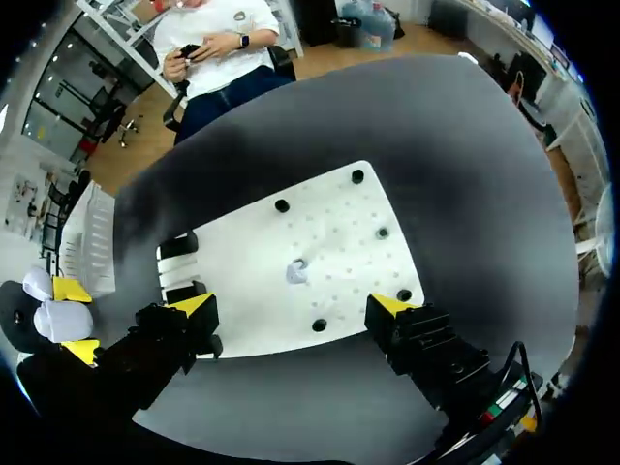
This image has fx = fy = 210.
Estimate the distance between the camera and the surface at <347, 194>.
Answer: Looks like 19.7 cm.
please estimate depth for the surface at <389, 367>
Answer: 15.0 cm, roughly.
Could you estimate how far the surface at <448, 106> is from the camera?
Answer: I'd say 19.5 cm.
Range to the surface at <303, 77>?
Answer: That's 125.8 cm.
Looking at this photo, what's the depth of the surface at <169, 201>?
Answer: I'd estimate 26.7 cm.
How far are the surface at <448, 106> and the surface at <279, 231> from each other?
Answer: roughly 28.9 cm
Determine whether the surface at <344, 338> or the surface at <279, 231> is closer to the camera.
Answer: Should be the surface at <344, 338>.
